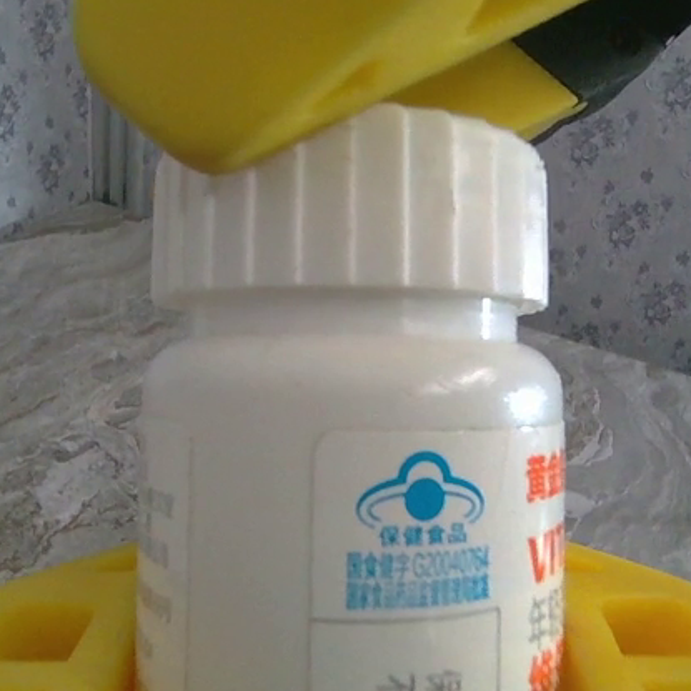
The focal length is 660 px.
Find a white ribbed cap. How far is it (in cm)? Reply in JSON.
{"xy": [353, 217], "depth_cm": 5.2}
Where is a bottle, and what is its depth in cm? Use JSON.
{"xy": [353, 475], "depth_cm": 4.9}
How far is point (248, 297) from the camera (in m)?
0.055
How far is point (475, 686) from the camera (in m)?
0.050
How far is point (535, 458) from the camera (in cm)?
5.6
